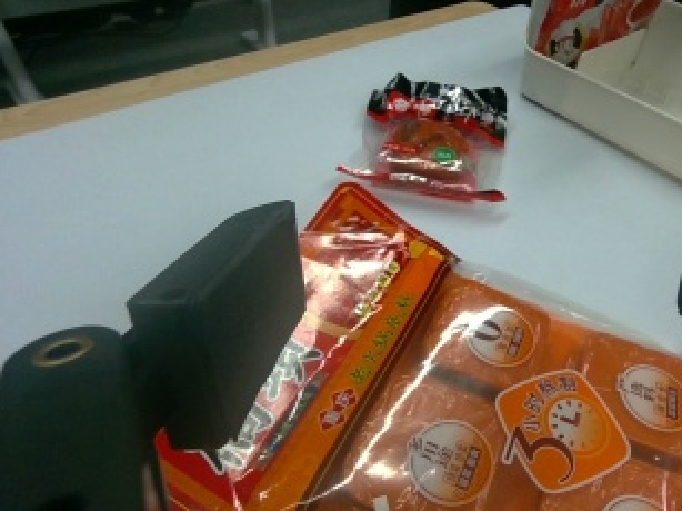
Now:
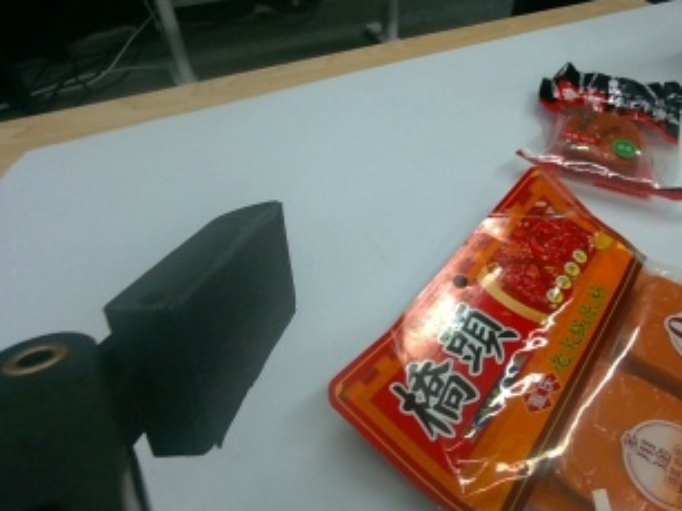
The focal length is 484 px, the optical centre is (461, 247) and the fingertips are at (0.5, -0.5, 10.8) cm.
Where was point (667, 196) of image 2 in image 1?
[486, 198]
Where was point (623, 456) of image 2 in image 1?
[406, 460]
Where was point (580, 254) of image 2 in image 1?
[393, 264]
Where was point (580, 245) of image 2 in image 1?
[393, 256]
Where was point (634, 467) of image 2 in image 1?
[416, 469]
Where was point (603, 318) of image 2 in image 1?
[405, 326]
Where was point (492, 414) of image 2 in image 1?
[284, 437]
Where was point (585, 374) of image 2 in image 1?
[381, 384]
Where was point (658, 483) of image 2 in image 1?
[437, 480]
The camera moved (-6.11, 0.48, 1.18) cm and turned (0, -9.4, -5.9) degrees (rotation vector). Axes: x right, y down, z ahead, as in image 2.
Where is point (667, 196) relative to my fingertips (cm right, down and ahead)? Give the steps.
In image 1: (486, 198)
Lens distortion: small
Corrected for the turn = (486, 198) rotated by (0, 9.4, 5.9) degrees = (572, 204)
Shift in x = 572 - 667 = -95 px
Pixels from centre = 572 - 461 = 111 px
Depth = (focal length · move right - pixels from centre · move ahead) / shift = (484 · (-6.11) - 111 · 1.18) / (-95) = (-2957.24 - 130.98) / (-95) = -3088.22 / (-95) = 32.5 cm
Right of the camera = (x - centre x) · depth / focal length = (667 - 461) · 32.5 / 484 = 13.8 cm
Down from the camera = (y - centre y) · depth / focal length = (196 - 247) · 32.5 / 484 = -3.4 cm
From the fingertips = (right, down, depth) - fingertips = (13.8, -3.4, 32.5) - (0.5, -0.5, 10.8) = (13.3, -2.9, 21.7) cm
Would the fingertips close on that exact spot? no
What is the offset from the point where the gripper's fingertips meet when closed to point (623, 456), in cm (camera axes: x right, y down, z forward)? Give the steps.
In image 1: (406, 460)
Lens distortion: small
Corrected for the turn = (406, 460) rotated by (0, 9.4, 5.9) degrees = (464, 455)
Shift in x = 464 - 623 = -159 px
Pixels from centre = 464 - 461 = 3 px
Depth = (focal length · move right - pixels from centre · move ahead) / shift = (484 · (-6.11) - 3 · 1.18) / (-159) = (-2957.24 - 3.54) / (-159) = -2960.78 / (-159) = 18.6 cm
Right of the camera = (x - centre x) · depth / focal length = (623 - 461) · 18.6 / 484 = 6.2 cm
Down from the camera = (y - centre y) · depth / focal length = (456 - 247) · 18.6 / 484 = 8.0 cm
From the fingertips = (right, down, depth) - fingertips = (6.2, 8.0, 18.6) - (0.5, -0.5, 10.8) = (5.7, 8.5, 7.8) cm
Would the fingertips close on that exact spot? no
